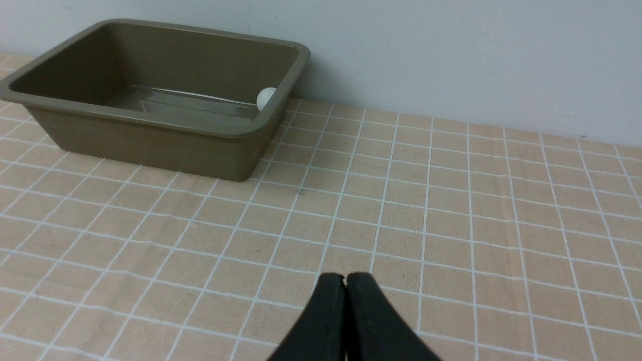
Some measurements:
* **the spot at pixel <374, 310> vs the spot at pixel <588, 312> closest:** The spot at pixel <374, 310>
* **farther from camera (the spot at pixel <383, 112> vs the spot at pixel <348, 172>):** The spot at pixel <383, 112>
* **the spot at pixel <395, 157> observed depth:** 23 inches
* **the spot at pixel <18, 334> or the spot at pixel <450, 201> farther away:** The spot at pixel <450, 201>
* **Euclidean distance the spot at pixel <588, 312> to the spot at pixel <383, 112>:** 14 inches
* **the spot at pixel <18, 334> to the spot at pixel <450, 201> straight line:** 17 inches
